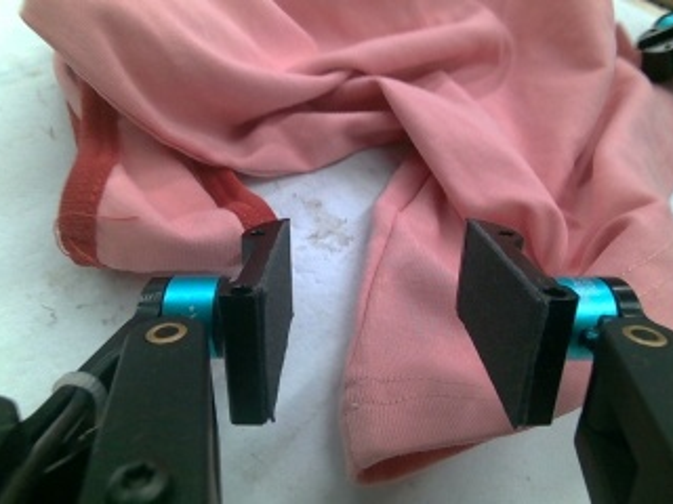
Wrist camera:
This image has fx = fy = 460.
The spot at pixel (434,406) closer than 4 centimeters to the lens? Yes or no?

No.

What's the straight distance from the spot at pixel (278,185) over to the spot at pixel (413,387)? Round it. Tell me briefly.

Approximately 9 centimeters.

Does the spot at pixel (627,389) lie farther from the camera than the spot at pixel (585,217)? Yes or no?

No.

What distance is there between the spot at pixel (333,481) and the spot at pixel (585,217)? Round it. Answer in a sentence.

That's roughly 14 centimeters.

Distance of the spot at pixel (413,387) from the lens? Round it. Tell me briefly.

Somewhere near 10 centimeters.

